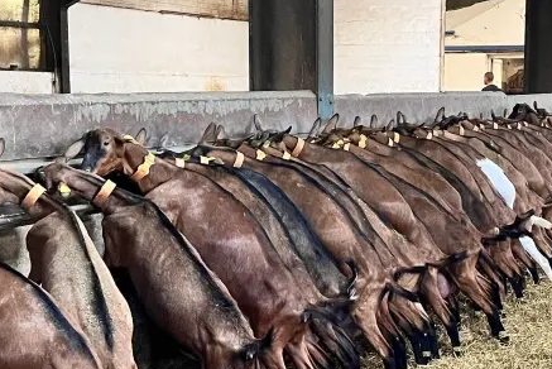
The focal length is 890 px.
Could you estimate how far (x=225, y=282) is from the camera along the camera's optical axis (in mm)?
3394

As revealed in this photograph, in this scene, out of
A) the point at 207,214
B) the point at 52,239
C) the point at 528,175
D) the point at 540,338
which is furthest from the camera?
the point at 528,175

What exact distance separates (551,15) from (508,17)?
1030 centimetres

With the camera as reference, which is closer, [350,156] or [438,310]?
[438,310]

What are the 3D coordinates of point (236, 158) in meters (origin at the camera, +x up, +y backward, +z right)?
(0.12, -4.11, -0.18)

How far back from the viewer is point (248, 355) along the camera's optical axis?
9.50 feet

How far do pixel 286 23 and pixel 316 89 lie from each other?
496 mm

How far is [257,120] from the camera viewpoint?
5.31 m

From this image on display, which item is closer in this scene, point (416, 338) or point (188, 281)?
point (188, 281)

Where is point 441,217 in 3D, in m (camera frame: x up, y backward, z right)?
(-0.17, -4.52, 0.86)

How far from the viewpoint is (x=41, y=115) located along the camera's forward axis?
12.9ft

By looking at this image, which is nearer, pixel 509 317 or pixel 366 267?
pixel 366 267

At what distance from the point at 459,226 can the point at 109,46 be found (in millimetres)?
10622

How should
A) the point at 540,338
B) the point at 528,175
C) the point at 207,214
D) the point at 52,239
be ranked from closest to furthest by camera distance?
the point at 52,239 → the point at 207,214 → the point at 540,338 → the point at 528,175

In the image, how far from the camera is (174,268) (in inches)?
123

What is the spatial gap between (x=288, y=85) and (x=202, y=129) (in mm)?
1276

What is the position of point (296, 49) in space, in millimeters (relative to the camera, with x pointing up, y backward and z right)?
(897, -5980, 140)

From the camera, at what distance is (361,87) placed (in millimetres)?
18204

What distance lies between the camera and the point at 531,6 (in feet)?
33.7

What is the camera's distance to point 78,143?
147 inches

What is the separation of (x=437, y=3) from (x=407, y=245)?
1379 centimetres

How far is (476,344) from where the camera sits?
13.8 feet

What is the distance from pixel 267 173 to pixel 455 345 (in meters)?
1.21
